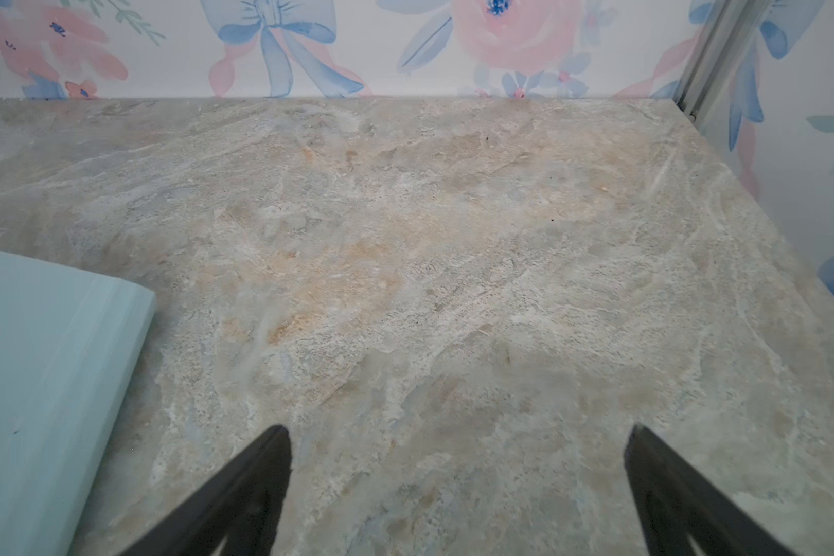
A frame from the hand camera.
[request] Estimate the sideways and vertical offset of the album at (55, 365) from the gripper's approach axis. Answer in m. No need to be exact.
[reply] 0.21m left, then 0.04m down
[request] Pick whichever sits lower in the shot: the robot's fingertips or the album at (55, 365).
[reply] the robot's fingertips
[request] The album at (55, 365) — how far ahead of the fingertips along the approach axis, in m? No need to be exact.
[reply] 0.07m
